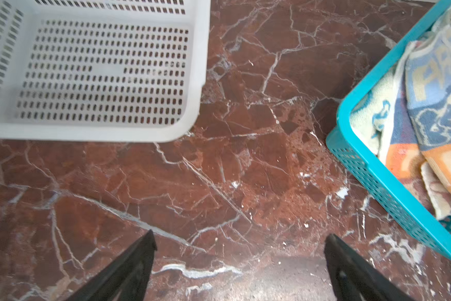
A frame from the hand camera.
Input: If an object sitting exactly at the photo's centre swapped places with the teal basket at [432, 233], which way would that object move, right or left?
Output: Right.
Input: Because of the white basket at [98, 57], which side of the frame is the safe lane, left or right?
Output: Right.
